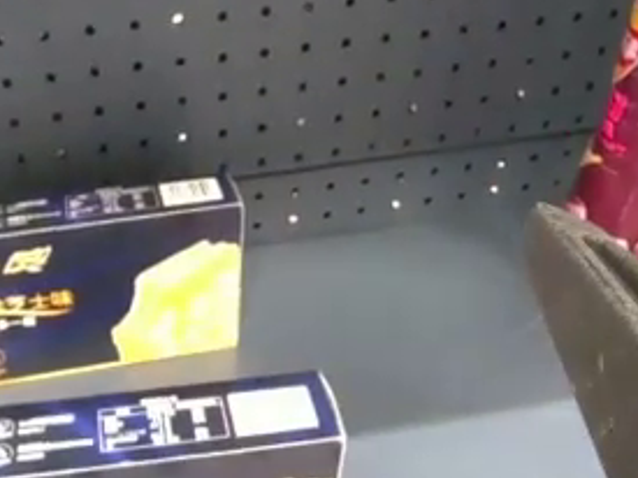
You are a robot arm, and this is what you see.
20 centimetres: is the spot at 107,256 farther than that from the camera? Yes.
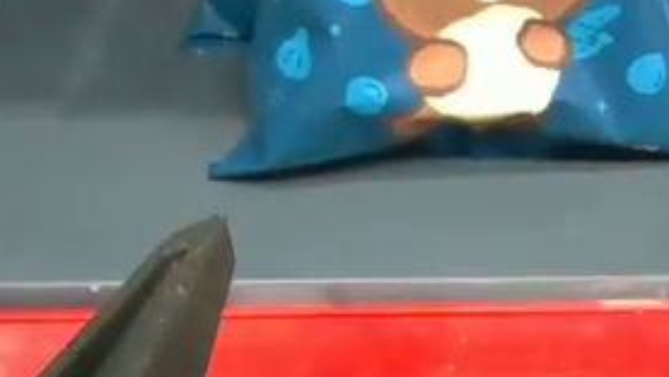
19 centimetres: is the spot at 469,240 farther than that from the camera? Yes.
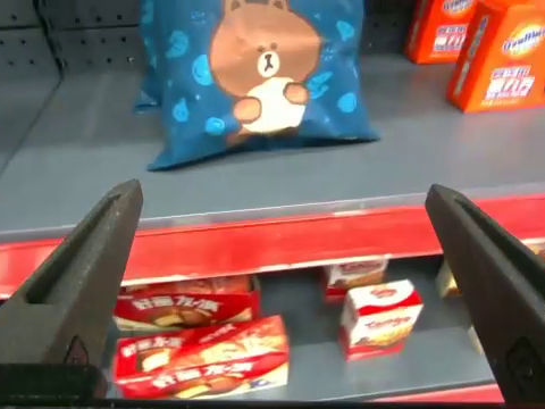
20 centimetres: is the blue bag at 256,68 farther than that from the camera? Yes.
